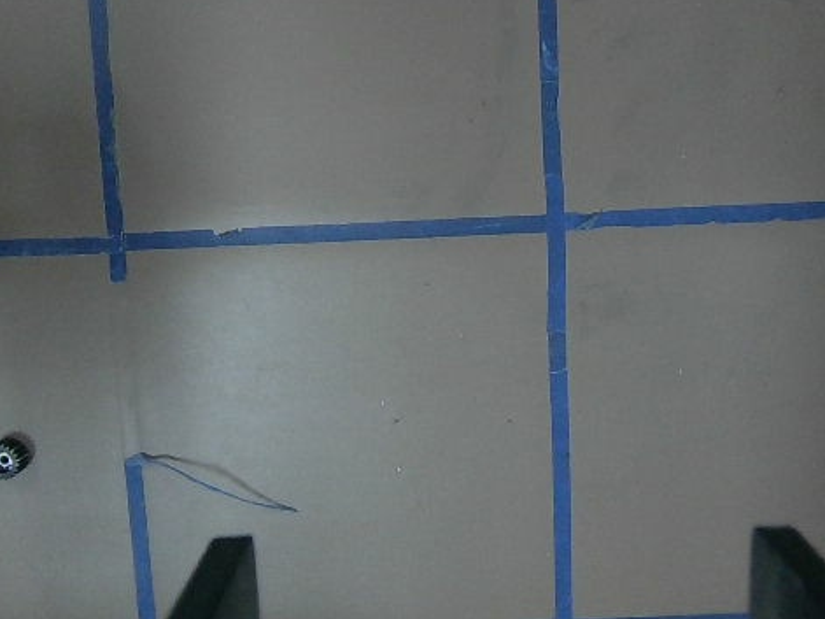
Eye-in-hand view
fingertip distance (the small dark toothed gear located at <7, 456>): 0.40 meters
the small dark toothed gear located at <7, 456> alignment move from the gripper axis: left by 0.26 meters; down by 0.09 meters
